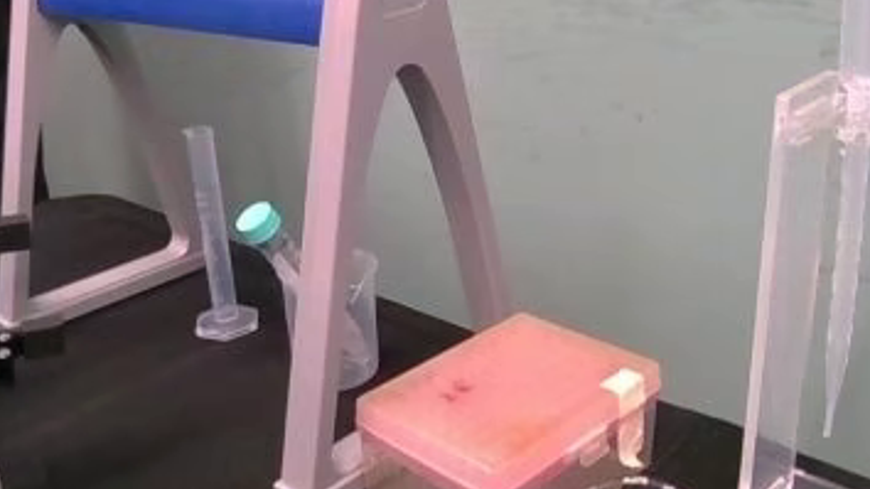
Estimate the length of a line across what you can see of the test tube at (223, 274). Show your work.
Real size ≈ 11.1 cm
Endpoints: (218, 167), (227, 341)
Apparent size = √((227 − 218)² + (341 − 167)²) = 174 px
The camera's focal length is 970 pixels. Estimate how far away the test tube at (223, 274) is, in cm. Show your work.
Depth = focal length × real size / apparent size = 970 × 11.1 / 174 = 61.9 cm
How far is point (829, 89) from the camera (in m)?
0.349
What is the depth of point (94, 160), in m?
1.435
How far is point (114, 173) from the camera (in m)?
1.404
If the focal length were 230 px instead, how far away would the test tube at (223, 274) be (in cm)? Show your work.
Depth = focal length × real size / apparent size = 230 × 11.1 / 174 = 14.7 cm
